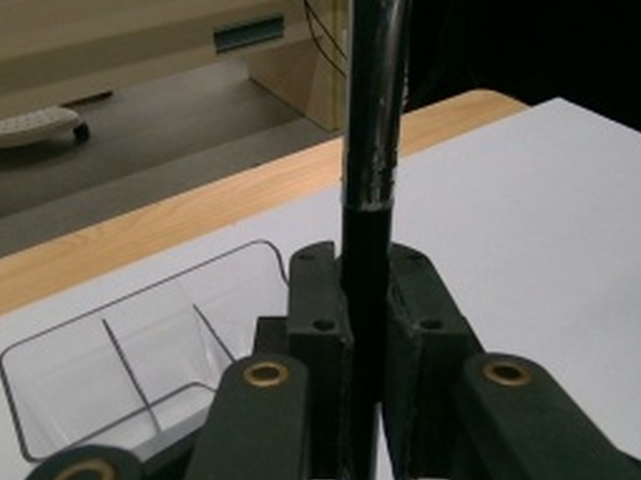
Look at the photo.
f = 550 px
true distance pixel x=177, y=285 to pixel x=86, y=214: 1.4 metres.
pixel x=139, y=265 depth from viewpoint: 0.4 metres.
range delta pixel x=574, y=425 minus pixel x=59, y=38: -1.2 metres.
